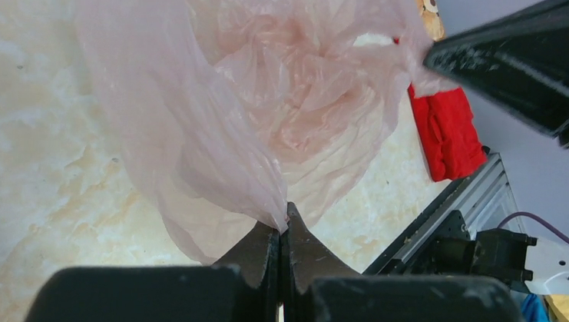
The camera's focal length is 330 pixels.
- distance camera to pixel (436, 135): 57.8 cm
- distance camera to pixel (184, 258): 34.7 cm
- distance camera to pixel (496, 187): 71.3 cm
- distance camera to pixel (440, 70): 19.5 cm
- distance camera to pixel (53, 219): 28.7 cm
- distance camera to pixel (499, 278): 45.0 cm
